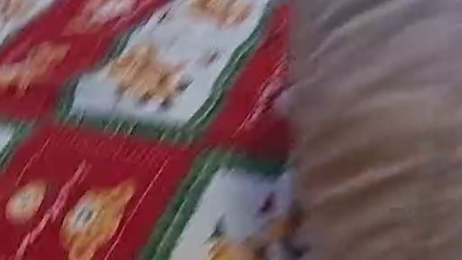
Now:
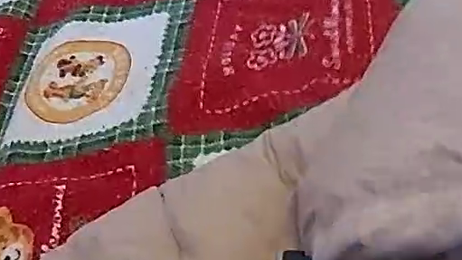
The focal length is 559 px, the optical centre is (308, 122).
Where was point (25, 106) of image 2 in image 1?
out of view
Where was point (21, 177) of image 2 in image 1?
out of view
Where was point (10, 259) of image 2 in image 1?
out of view
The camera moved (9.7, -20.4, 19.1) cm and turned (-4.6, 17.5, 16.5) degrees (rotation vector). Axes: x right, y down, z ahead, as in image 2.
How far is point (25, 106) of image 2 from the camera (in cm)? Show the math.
In image 1: out of view, so can't triangulate
Depth ≈ 22.6 cm
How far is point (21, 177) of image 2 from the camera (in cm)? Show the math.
In image 1: out of view, so can't triangulate
Depth ≈ 20.3 cm
